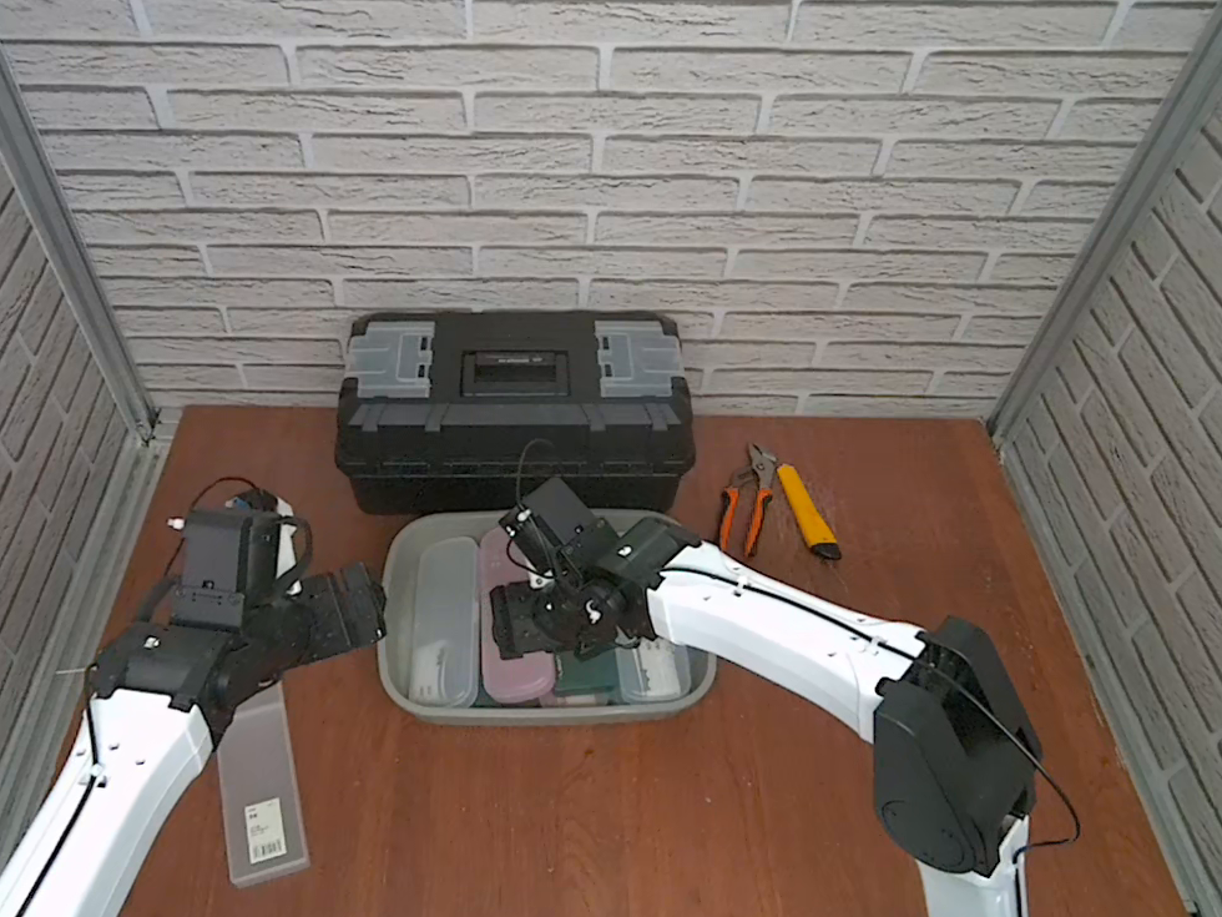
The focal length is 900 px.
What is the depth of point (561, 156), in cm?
98.0
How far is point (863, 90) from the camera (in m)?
0.919
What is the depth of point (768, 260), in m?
1.084
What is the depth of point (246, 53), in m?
0.893
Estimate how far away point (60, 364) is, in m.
1.069
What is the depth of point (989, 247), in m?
1.066
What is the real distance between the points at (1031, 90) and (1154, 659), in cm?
61.4
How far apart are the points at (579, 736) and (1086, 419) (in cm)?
73.1
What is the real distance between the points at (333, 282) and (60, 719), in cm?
58.7
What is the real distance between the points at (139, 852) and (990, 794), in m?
0.480
